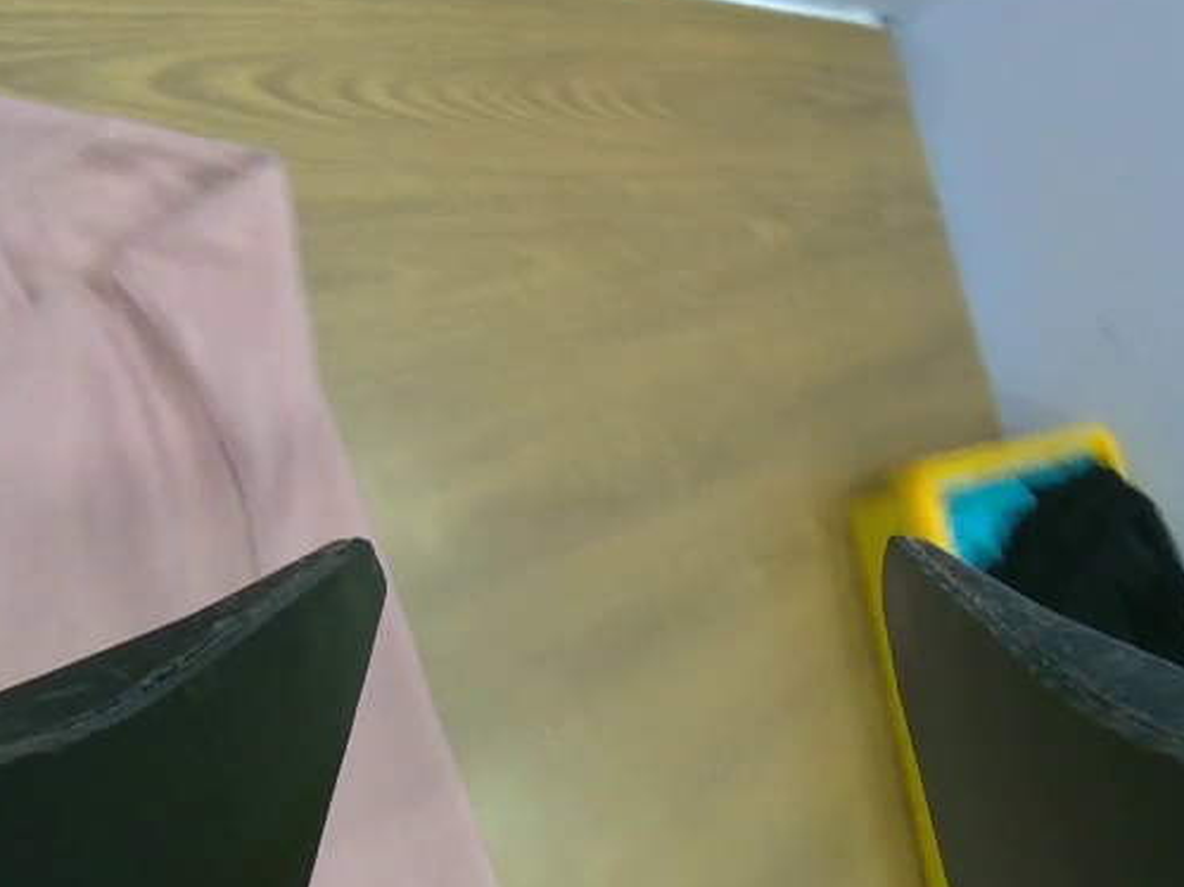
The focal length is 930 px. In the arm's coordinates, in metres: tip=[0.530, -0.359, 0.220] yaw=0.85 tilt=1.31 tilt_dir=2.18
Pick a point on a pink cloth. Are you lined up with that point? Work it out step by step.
Pink cloth: pixel (124, 451)
Going straight down, the gripper lands at: (219, 663)
Gap right in the image ≈ -0.039 m
Gap up in the image ≈ 0.063 m
Image right, in the arm's axes = (cos(yaw), sin(yaw)) = (cos(0.85), sin(0.85)) = (0.660, 0.751)
Image up, in the arm's axes = (-sin(yaw), cos(yaw)) = (-0.751, 0.660)
Move = gap right × image right + gap up × image up = -0.039 × (0.660, 0.751) + 0.063 × (-0.751, 0.660) = (-0.073, 0.012) m
Goal = tip + move = (0.530, -0.359) + (-0.073, 0.012) = (0.457, -0.347) m
Distance to move = √((-0.073)² + 0.012²) = 0.074 m
Lined up (within 0.02 m)? 0.074 ≥ 0.02, so no
